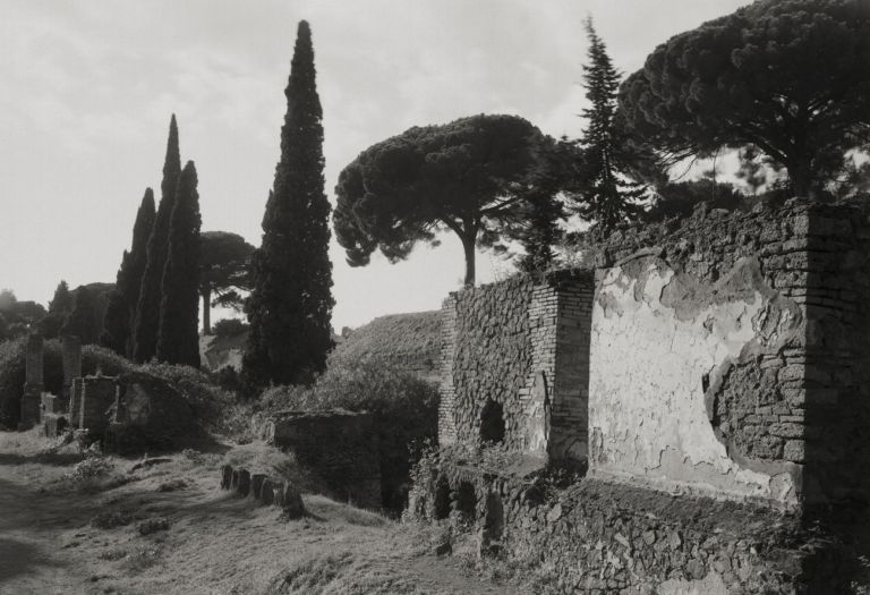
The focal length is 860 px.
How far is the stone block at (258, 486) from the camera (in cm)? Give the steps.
Endpoints: (262, 473), (255, 498)
Actual span ≈ 34.3 cm
Apparent span = sqrt((262 - 255)^2 + (498 - 473)^2) = 26 px
Depth = focal length * actual span / apparent span = 860 * 34.3 / 26 = 1134.5 cm
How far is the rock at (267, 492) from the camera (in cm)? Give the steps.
Endpoints: (269, 478), (265, 505)
Actual span ≈ 33.9 cm
Apparent span = sqrt((269 - 265)^2 + (505 - 478)^2) = 27 px
Depth = focal length * actual span / apparent span = 860 * 33.9 / 27 = 1079.8 cm
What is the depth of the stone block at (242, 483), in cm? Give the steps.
Endpoints: (242, 468), (242, 496)
Actual span ≈ 37.6 cm
Apparent span = 496 - 468 = 28 px
Depth = focal length * actual span / apparent span = 860 * 37.6 / 28 = 1154.9 cm
